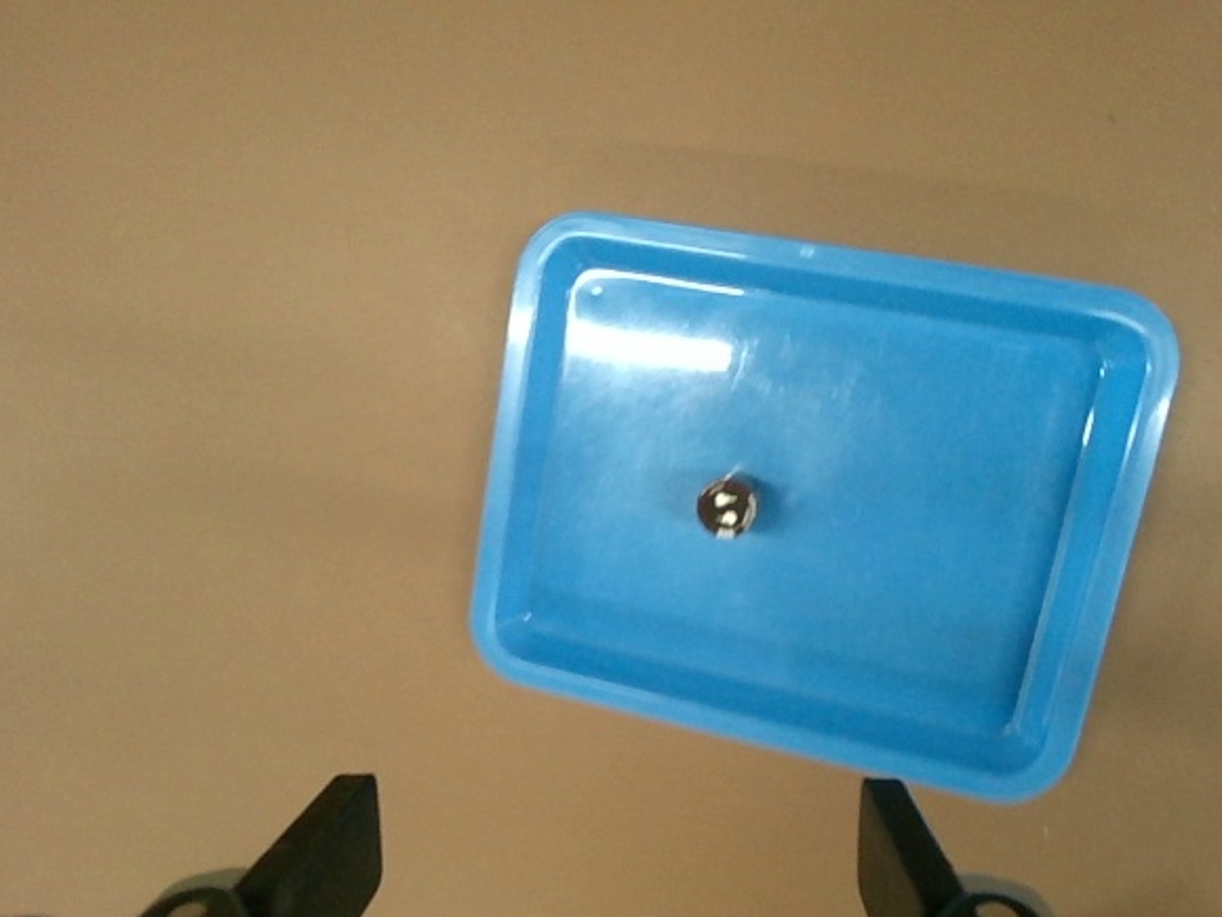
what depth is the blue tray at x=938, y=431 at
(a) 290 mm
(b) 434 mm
b
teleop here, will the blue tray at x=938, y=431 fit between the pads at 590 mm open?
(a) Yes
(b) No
a
